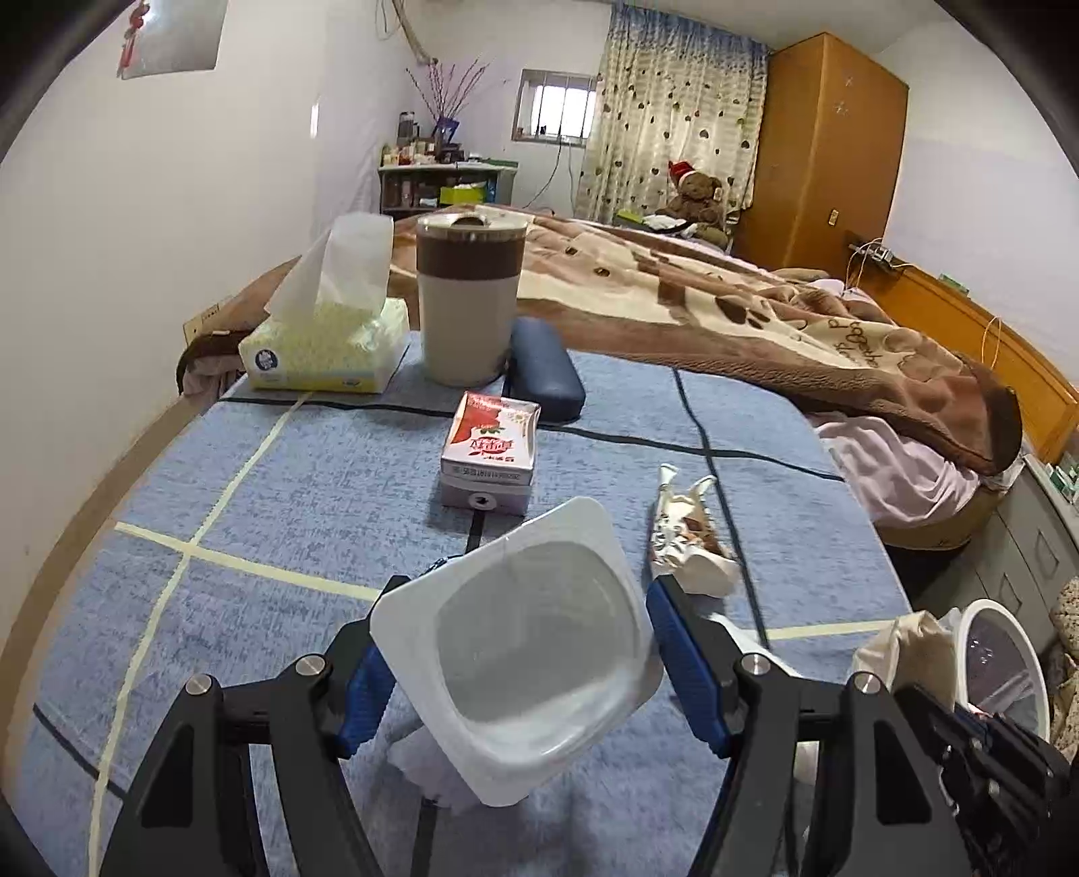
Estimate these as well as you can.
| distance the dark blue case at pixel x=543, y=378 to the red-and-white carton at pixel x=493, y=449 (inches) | 4.4 |
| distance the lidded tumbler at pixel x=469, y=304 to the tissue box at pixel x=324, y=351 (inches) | 4.7 |
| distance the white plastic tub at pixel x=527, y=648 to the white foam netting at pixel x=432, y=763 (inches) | 3.6 |
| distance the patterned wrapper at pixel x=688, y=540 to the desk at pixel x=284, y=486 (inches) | 9.5 |
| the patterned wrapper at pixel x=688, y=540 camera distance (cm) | 20.6 |
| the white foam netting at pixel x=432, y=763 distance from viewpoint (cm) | 13.1 |
